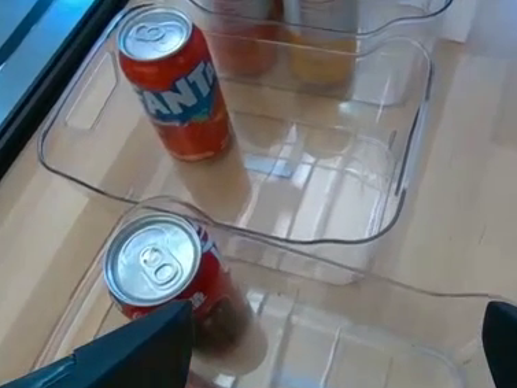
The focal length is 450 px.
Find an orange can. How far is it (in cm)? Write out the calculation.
Position in the image: (174, 84)
Opposite edges: (138, 95), (215, 72)
Size in the image = sqrt((215 - 138)^2 + (95 - 72)^2) = 80 px
Physical size ≈ 6.1 cm
Distance = focal length * physical size / size in the image = 450 * 6.1 / 80 = 34.3 cm
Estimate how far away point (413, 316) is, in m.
0.340
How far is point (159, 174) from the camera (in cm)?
41.4
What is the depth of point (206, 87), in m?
0.341
